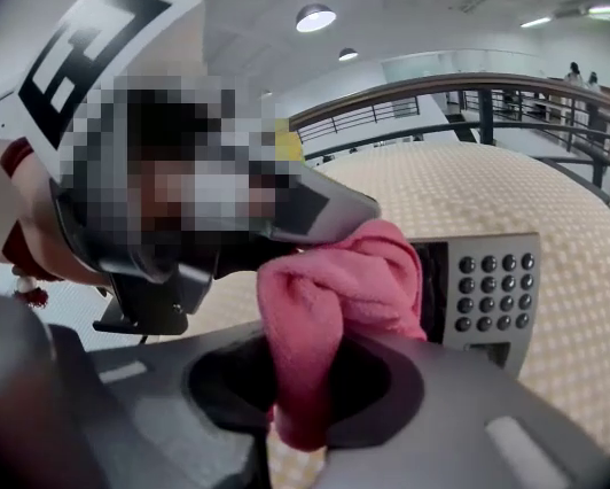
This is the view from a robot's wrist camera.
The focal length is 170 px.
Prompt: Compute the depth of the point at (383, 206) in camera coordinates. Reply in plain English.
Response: Relative to the camera, the point at (383, 206) sits at a depth of 32.5 cm.

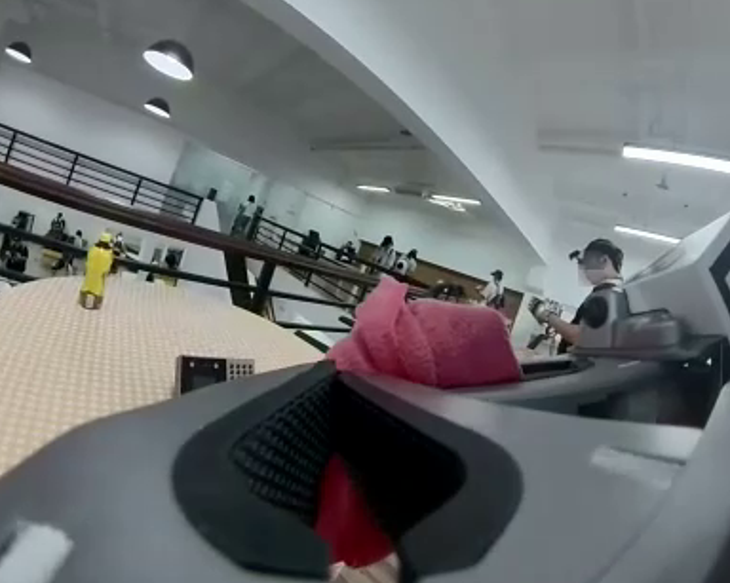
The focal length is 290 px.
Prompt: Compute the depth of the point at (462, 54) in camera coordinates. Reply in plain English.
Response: Relative to the camera, the point at (462, 54) sits at a depth of 219.8 cm.

